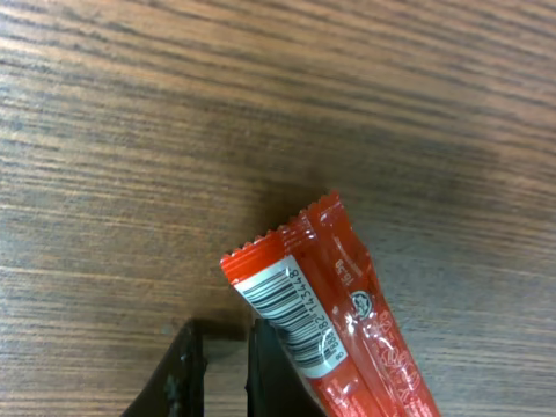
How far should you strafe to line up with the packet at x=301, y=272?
right 0.7 in
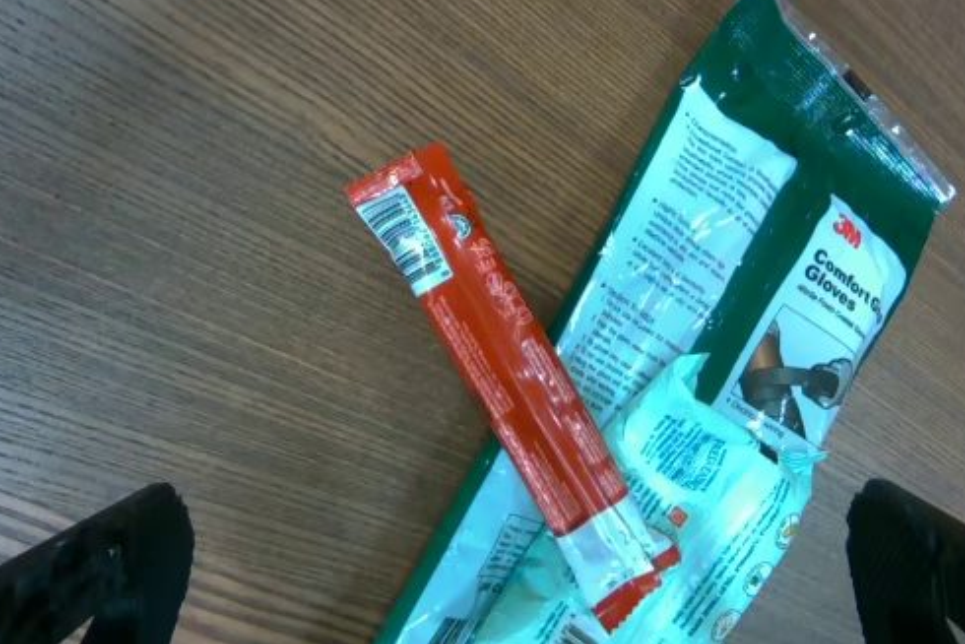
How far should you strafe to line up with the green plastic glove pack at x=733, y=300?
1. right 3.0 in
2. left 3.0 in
1.
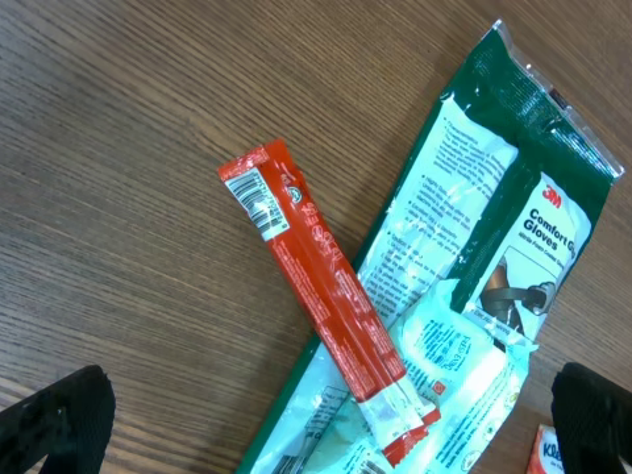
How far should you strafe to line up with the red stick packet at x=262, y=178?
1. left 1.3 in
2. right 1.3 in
1.
